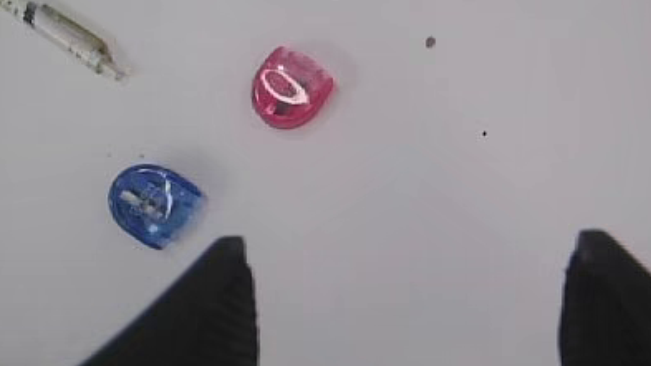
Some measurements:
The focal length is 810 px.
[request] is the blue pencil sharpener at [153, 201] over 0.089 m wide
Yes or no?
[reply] No.
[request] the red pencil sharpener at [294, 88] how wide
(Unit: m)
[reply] Just about 0.037 m.
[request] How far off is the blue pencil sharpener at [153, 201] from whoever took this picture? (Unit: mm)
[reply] Depth: 408 mm.
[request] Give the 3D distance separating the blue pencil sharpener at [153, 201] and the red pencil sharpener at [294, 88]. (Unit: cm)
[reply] approx 8.9 cm
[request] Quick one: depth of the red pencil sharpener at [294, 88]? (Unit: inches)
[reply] It's 16.6 in away.
